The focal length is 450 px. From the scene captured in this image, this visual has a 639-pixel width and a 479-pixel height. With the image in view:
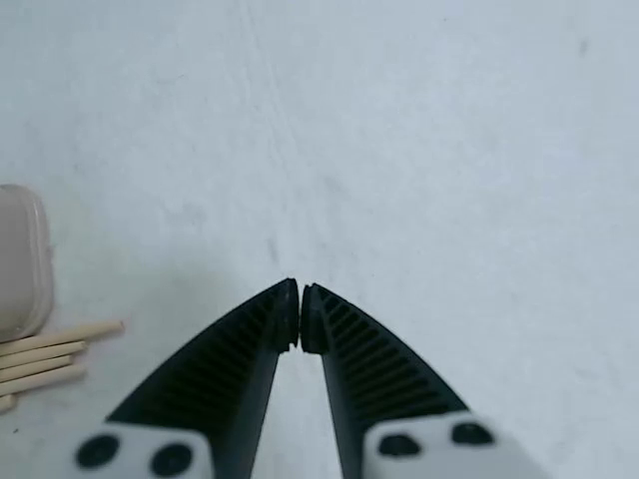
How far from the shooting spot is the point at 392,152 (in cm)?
21.0

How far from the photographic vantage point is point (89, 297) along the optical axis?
209 mm

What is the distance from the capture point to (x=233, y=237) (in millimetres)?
209

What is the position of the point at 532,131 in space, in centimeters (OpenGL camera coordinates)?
(9.9, 4.6, -20.7)

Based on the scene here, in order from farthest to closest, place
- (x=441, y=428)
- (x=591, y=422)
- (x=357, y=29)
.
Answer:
(x=357, y=29) > (x=591, y=422) > (x=441, y=428)

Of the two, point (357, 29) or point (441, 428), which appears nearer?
point (441, 428)

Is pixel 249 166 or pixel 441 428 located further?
pixel 249 166

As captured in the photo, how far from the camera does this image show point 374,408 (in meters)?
0.09

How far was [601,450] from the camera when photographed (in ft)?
0.61

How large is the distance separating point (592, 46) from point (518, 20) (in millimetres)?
36

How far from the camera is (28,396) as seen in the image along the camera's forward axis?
203 mm

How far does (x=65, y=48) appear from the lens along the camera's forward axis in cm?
22.9

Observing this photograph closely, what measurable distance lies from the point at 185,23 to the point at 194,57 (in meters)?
0.02

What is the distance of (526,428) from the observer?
190mm

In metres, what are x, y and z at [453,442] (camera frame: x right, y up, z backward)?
(0.023, -0.035, -0.076)

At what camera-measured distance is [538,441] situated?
0.19 meters

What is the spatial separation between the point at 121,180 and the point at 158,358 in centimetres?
8.5

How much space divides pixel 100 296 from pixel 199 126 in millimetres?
92

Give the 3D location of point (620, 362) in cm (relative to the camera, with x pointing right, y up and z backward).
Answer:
(12.9, -5.5, -19.1)

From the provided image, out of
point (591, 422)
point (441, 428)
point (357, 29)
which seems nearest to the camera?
point (441, 428)

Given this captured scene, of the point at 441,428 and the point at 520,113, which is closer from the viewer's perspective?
the point at 441,428

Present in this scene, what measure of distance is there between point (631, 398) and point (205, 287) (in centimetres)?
18.8

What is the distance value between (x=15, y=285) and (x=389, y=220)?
16.3cm
